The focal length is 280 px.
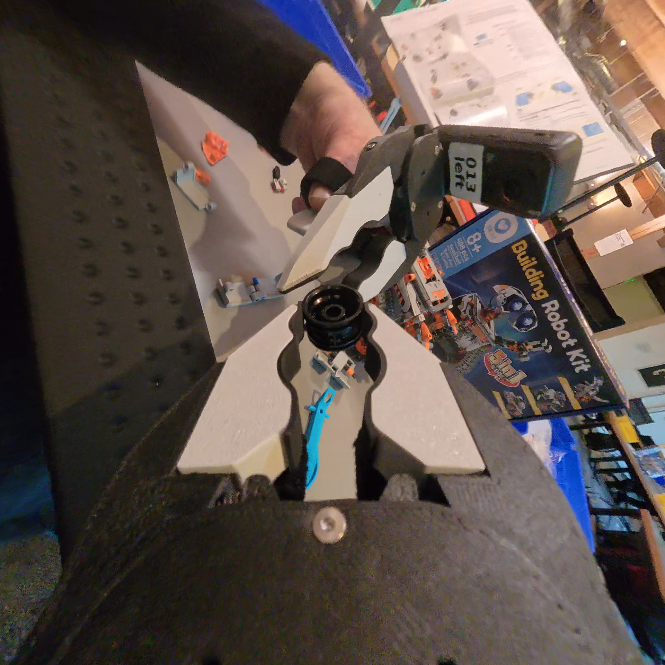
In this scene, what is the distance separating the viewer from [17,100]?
198 mm

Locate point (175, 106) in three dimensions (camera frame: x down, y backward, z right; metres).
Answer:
(-0.263, -0.325, -0.183)

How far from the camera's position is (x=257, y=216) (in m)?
0.352

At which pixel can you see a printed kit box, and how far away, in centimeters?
(522,324), 41.5 centimeters

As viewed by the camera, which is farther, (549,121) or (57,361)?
(549,121)

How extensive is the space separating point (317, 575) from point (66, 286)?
226 mm

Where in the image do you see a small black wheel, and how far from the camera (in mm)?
(331, 318), 136 mm

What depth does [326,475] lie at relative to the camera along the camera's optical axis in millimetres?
280

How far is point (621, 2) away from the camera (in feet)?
14.470

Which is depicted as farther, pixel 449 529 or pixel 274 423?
pixel 274 423

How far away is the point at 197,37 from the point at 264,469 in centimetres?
30.9

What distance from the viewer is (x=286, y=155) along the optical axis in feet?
0.863

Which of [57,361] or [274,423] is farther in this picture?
[57,361]

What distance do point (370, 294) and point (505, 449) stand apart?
14.6 centimetres

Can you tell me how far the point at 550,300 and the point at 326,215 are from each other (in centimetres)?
38.6

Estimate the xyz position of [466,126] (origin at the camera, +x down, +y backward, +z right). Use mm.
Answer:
(-148, -200, 96)

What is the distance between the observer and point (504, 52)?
0.507m

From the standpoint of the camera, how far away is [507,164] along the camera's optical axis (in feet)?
0.552

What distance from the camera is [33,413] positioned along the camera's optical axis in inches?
10.81
